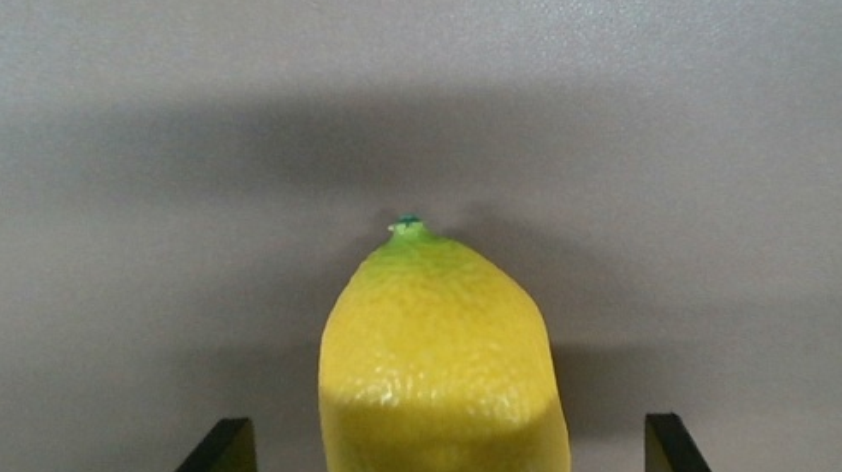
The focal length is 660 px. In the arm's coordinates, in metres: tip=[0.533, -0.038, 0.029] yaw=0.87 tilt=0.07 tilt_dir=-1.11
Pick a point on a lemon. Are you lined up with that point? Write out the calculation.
Lemon: pixel (444, 428)
Spot straight below the gripper: (451, 424)
Offset right in the picture ≈ 0.000 m
Offset up in the picture ≈ 0.012 m
Picture right, in the arm's axes = (cos(yaw), sin(yaw)) = (cos(0.87), sin(0.87)) = (0.645, 0.764)
Picture up, in the arm's axes = (-sin(yaw), cos(yaw)) = (-0.764, 0.645)
Move = offset right × picture right + offset up × picture up = 0.000 × (0.645, 0.764) + 0.012 × (-0.764, 0.645) = (-0.009, 0.008) m
New position = tip + move = (0.533, -0.038) + (-0.009, 0.008) = (0.524, -0.030) m
Length of the move = √((-0.009)² + 0.008²) = 0.012 m
Lined up (within 0.02 m)? 0.012 < 0.02, so yes
